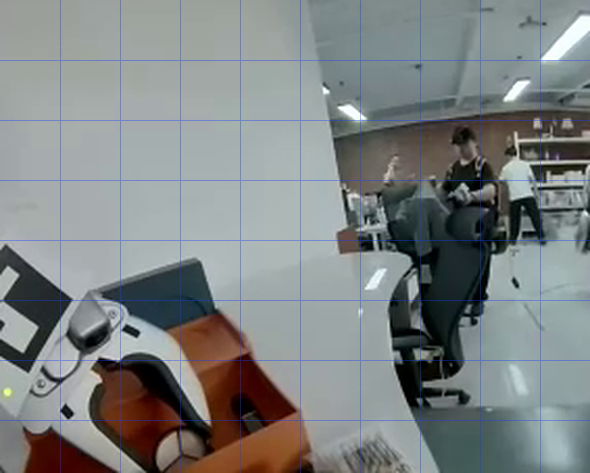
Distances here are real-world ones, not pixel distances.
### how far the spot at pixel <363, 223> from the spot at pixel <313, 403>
approximately 4.1 m

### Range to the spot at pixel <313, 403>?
approximately 0.3 m

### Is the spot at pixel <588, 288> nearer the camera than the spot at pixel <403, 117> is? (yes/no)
yes

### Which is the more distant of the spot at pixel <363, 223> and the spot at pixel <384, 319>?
the spot at pixel <363, 223>

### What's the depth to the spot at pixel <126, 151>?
approximately 0.7 m

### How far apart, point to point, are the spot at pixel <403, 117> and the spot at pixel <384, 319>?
approximately 5.3 m

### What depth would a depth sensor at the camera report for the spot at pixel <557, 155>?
approximately 4.0 m

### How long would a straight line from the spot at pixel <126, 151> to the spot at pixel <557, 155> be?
approximately 5.6 m

